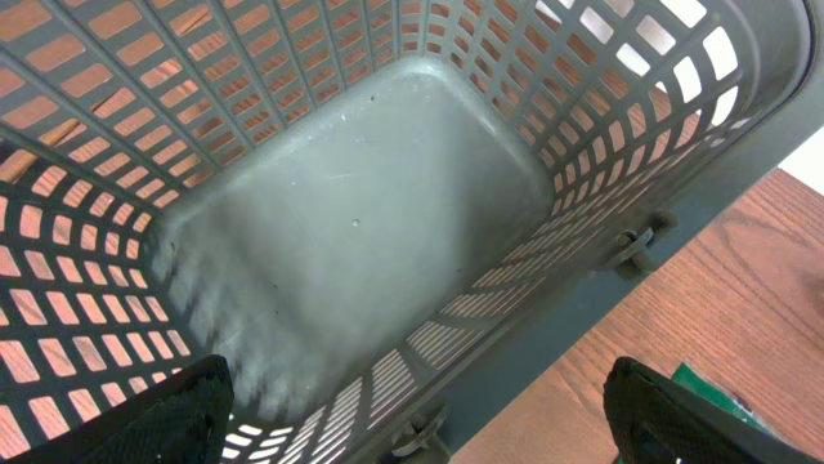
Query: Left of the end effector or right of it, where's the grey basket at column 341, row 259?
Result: Left
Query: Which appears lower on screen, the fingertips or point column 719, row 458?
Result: Point column 719, row 458
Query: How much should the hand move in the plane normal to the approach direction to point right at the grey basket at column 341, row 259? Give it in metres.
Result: Left 0.068 m and down 0.124 m
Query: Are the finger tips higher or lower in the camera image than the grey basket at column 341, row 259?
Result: Lower
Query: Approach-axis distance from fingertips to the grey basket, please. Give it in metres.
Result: About 0.272 m
